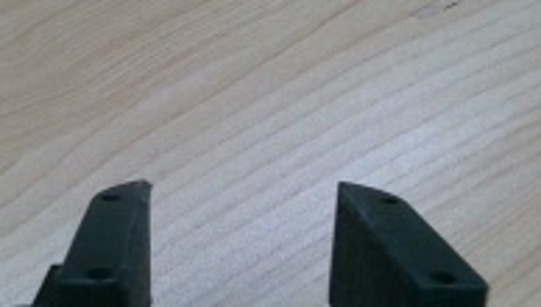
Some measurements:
how far behind the point at column 255, row 258, depth-wise, is the point at column 263, row 76 (cm)?
4 centimeters
Find the depth of the point at column 358, row 277. In cm, please.
10 centimeters
Estimate depth: the point at column 266, row 241. In cm, please.
16 centimeters
The point at column 90, row 154 is how far from the camera (cm)?
17 centimeters
Guess how far the point at column 115, row 302 is from the lens. In cm, please.
7 centimeters
The point at column 101, row 71 is how far from the camera (cm)?
19 centimeters
Let me check the distance from the point at column 115, row 302 to the point at column 266, row 241. In cm, please.
9 centimeters
